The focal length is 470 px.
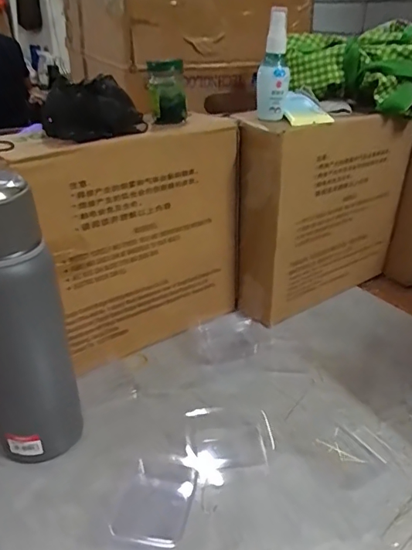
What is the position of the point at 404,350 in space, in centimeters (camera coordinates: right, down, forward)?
(27.3, 10.3, 63.7)

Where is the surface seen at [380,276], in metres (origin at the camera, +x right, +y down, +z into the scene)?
(0.309, 0.003, 0.829)

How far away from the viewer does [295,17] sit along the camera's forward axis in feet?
2.596

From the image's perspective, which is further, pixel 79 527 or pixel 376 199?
pixel 376 199

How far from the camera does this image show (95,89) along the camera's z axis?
1.725ft

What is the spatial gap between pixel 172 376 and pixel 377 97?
0.455 m

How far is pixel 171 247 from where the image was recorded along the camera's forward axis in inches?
23.80

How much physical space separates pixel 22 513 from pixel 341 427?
0.328m

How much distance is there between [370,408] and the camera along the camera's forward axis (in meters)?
0.532

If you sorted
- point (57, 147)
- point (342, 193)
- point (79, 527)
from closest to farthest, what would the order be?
point (79, 527)
point (57, 147)
point (342, 193)

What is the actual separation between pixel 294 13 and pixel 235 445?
68.4 cm

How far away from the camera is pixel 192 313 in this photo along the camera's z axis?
0.666m

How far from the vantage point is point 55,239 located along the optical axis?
50.8 cm

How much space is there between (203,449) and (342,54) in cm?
54.5

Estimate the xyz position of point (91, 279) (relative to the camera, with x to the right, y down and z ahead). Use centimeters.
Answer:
(-13.1, 0.6, 55.0)

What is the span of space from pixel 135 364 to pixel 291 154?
323mm

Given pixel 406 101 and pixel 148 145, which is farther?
pixel 406 101

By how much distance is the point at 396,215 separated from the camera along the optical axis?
30.17 inches

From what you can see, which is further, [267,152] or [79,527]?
[267,152]

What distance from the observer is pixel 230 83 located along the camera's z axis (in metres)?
0.793

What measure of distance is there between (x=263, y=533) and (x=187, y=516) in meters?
0.069

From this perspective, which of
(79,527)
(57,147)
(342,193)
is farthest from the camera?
(342,193)

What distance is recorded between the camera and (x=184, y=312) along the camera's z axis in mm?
657
